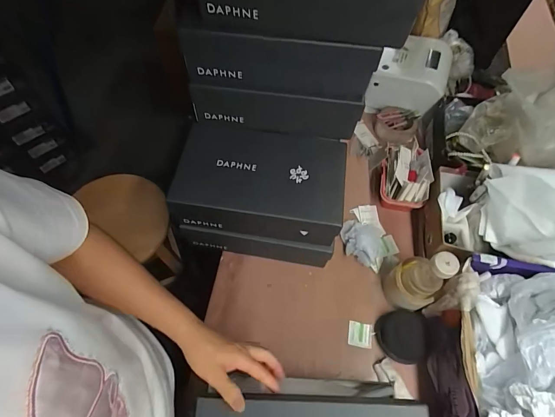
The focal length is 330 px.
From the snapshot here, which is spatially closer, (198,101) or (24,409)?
(24,409)

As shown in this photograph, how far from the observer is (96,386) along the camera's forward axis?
277 millimetres

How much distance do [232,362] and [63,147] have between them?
1211 mm

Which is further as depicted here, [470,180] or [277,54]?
[470,180]

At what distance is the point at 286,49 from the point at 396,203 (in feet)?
1.360

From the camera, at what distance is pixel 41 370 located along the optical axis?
0.238 metres

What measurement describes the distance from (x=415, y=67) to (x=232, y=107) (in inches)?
21.00

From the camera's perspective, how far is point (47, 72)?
117.9 cm

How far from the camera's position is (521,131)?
634mm

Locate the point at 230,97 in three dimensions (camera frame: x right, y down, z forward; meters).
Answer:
(-0.081, -0.189, 0.570)

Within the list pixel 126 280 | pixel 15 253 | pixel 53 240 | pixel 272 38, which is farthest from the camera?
pixel 272 38

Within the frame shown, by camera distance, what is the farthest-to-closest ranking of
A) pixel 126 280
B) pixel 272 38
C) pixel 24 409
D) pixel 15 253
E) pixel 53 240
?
pixel 272 38
pixel 126 280
pixel 53 240
pixel 15 253
pixel 24 409

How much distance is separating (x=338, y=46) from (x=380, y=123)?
441 millimetres

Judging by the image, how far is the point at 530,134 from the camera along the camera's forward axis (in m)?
0.625

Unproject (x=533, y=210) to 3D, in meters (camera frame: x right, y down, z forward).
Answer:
(0.443, 0.004, 0.578)

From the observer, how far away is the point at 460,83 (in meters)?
0.968

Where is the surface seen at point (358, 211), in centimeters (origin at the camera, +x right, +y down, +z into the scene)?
(19.1, 0.8, 78.6)

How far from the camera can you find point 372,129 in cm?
91.5

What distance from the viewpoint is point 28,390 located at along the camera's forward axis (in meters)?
0.228

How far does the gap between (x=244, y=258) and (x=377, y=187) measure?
0.360 m

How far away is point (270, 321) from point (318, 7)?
54.4cm

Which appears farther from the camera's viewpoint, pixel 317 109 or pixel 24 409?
pixel 317 109

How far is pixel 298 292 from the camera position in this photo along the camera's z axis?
0.687 m
